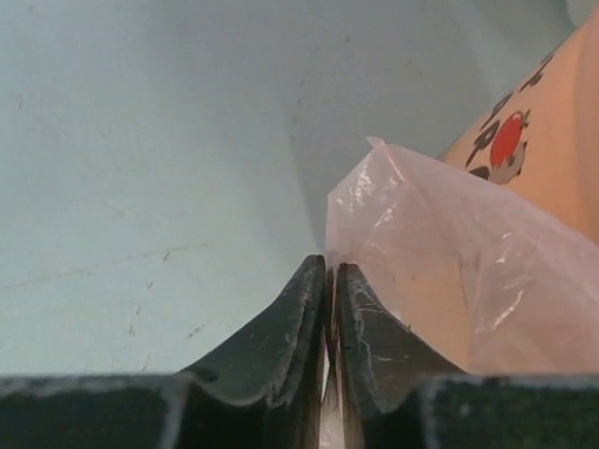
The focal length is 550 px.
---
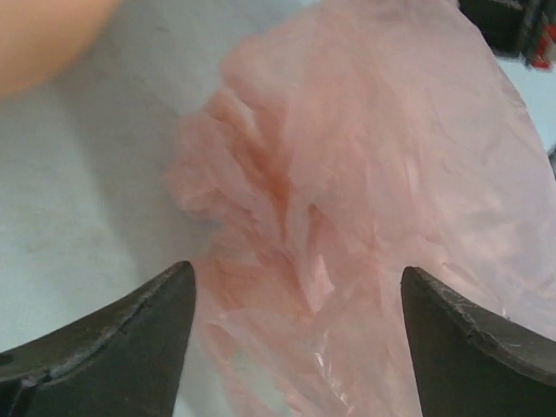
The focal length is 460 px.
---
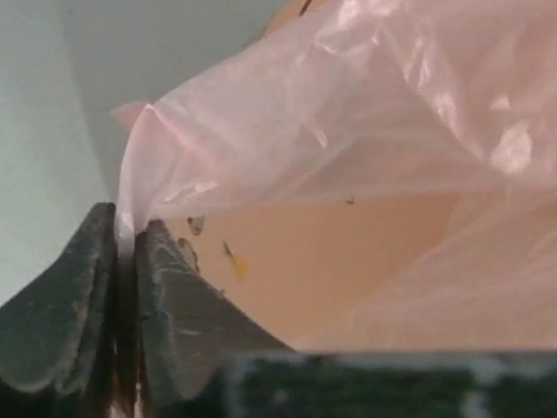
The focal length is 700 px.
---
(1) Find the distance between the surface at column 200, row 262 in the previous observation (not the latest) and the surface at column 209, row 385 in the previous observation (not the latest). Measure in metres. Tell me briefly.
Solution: Roughly 0.07 meters.
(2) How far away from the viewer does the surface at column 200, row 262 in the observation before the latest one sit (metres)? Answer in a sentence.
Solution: I'd estimate 0.26 meters.
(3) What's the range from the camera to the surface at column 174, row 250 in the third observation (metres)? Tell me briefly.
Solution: 0.12 meters.
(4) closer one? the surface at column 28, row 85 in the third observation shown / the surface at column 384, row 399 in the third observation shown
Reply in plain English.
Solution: Closer: the surface at column 384, row 399 in the third observation shown
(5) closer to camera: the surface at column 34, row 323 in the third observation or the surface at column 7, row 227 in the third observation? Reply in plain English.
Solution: Going with the surface at column 34, row 323 in the third observation.
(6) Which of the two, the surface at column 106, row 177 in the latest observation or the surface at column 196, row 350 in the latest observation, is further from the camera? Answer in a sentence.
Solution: The surface at column 106, row 177 in the latest observation is further.
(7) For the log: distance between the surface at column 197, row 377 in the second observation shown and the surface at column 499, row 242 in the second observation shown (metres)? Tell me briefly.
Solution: About 0.17 meters, straight-line.
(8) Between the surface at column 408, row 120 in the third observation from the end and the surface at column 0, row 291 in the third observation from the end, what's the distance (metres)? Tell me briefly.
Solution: Best guess: 0.29 meters.
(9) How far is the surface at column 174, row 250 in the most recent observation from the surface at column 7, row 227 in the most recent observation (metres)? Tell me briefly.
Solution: Close to 0.22 meters.
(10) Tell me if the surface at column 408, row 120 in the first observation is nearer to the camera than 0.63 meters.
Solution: Yes
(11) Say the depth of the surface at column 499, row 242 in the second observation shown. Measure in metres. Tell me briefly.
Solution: Depth: 0.16 meters.
